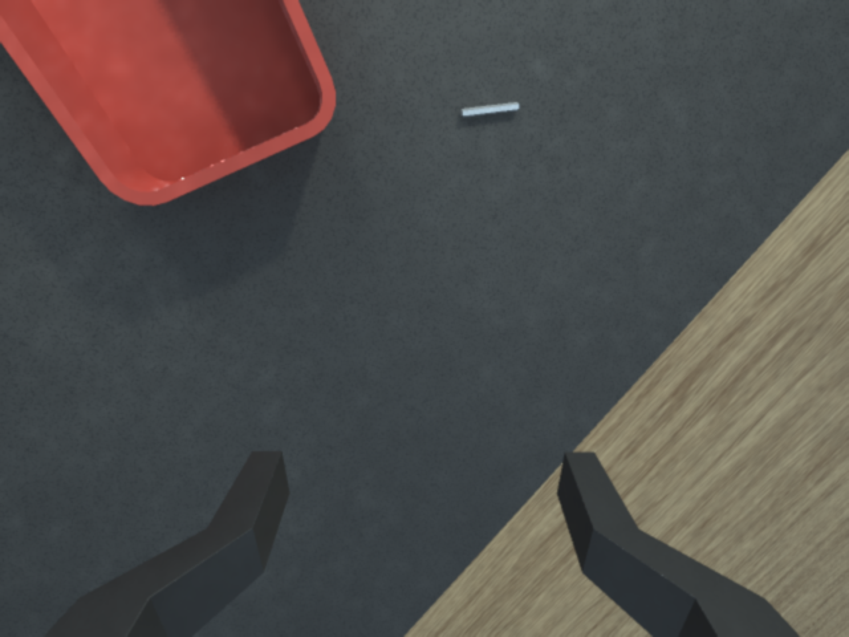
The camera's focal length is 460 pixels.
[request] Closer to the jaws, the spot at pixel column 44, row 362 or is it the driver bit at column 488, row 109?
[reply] The driver bit at column 488, row 109
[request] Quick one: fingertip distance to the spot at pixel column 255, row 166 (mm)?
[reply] About 246 millimetres
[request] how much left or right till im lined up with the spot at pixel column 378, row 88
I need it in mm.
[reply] 29 millimetres to the left
